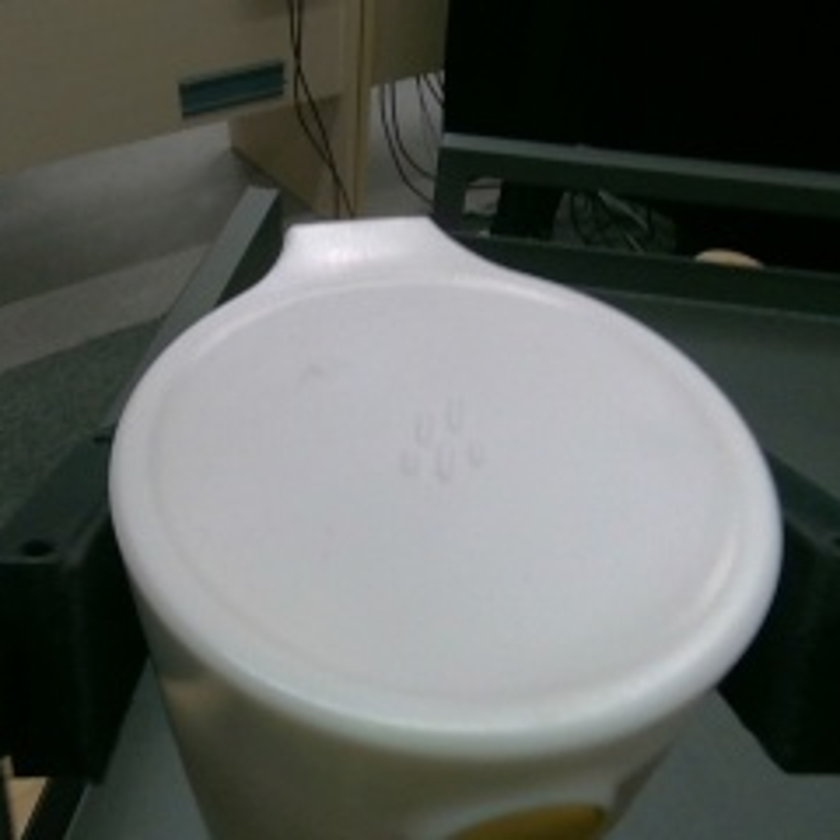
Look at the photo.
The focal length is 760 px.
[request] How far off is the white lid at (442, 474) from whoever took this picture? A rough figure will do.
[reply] It's about 8cm away.
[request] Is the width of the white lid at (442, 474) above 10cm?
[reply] Nope
